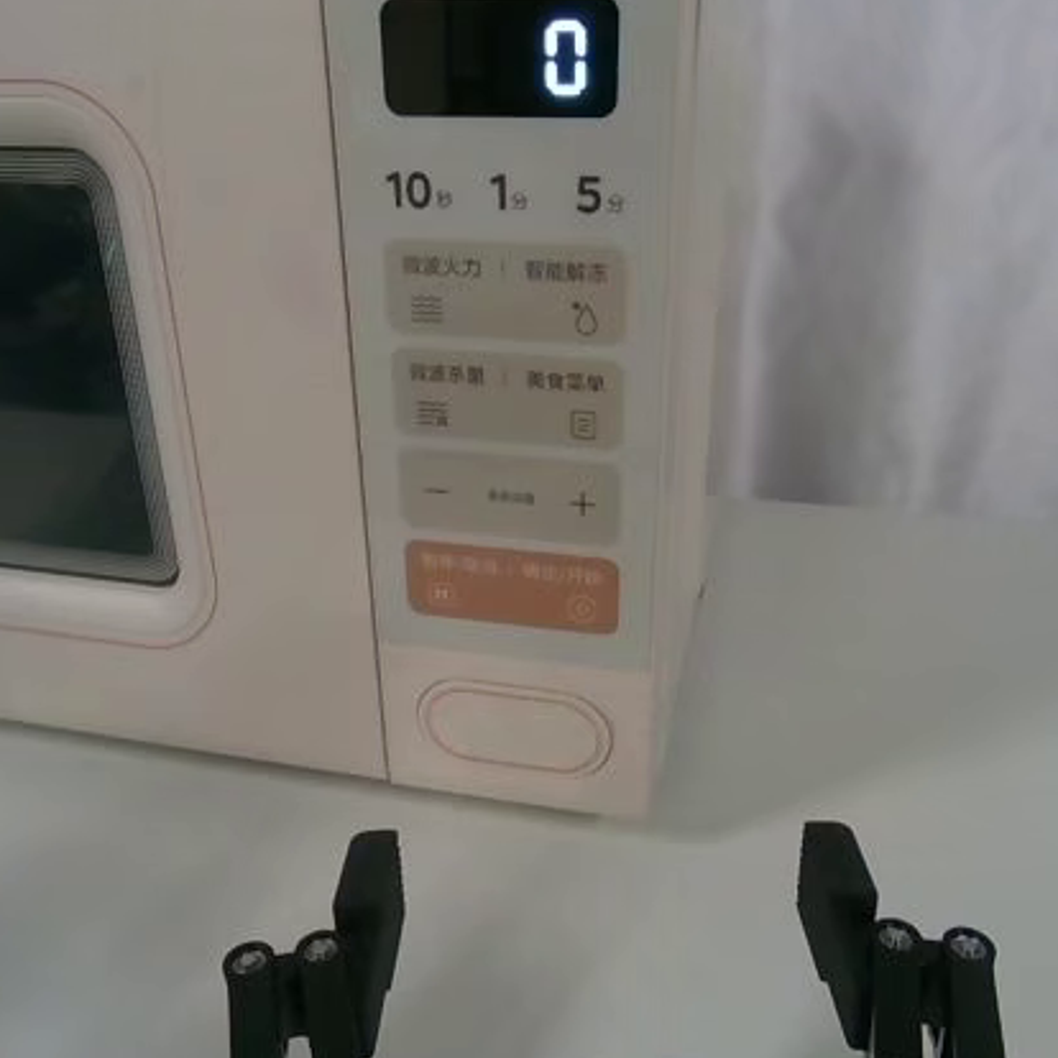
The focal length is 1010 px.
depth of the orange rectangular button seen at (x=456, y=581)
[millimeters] ~273 mm
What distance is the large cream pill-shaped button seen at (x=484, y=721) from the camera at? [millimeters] ~292 mm
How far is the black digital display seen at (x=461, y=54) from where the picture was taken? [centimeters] ~21.6 cm
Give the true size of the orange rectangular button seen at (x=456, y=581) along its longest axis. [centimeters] ~5.9 cm
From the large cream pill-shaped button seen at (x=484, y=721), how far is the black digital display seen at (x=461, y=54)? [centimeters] ~17.6 cm
